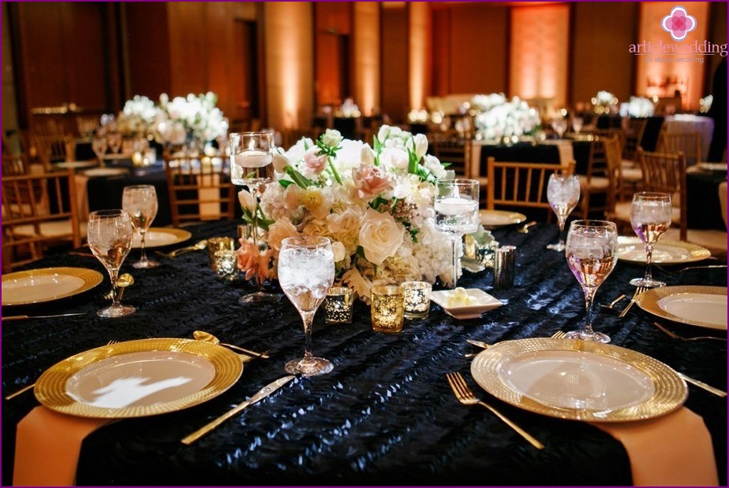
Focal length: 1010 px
I'm curious how long the gold charger plate located at [579, 379] is. A rough figure will do. Reply in plain English.

Estimated 0.3 meters.

Estimate the camera's range to the gold charger plate located at [579, 379]. A rough figure will do. Reply in plain English.

About 1.5 meters.

